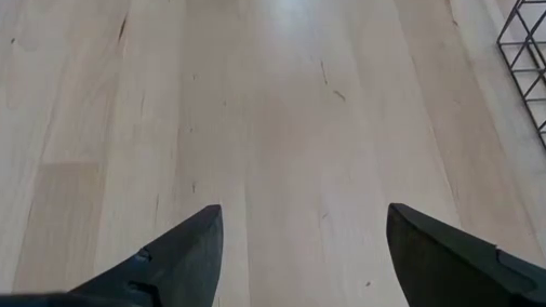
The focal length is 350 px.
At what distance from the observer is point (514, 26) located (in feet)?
1.023

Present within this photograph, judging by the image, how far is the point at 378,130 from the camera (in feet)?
0.851

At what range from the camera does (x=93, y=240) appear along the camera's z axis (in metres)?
0.217

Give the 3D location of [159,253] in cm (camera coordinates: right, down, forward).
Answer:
(-2.3, 2.1, 7.1)

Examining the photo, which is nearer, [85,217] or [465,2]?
[85,217]

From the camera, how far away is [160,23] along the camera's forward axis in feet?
0.987

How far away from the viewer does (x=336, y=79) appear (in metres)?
0.279

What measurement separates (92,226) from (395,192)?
0.200 meters

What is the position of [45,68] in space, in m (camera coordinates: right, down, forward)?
(-0.180, -0.067, 0.276)

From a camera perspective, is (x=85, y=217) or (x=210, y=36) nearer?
(x=85, y=217)

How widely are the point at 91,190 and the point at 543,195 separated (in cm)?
30.7

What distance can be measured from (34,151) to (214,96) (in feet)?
0.436

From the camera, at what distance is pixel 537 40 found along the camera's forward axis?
11.98 inches

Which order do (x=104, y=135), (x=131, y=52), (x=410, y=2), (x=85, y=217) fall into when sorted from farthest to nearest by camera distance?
1. (x=410, y=2)
2. (x=131, y=52)
3. (x=104, y=135)
4. (x=85, y=217)

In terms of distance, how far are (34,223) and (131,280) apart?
0.206m

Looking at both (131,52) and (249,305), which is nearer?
(249,305)

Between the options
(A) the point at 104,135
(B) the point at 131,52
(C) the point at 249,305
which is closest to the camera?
(C) the point at 249,305

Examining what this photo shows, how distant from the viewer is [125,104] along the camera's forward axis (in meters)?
0.263

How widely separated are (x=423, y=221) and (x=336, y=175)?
153 mm

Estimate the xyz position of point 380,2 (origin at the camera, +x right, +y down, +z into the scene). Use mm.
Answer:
(96, -136, 320)

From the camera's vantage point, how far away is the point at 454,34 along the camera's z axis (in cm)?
30.5

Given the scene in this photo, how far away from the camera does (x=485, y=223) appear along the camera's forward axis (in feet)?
0.755

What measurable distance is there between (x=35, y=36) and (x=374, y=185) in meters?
0.297
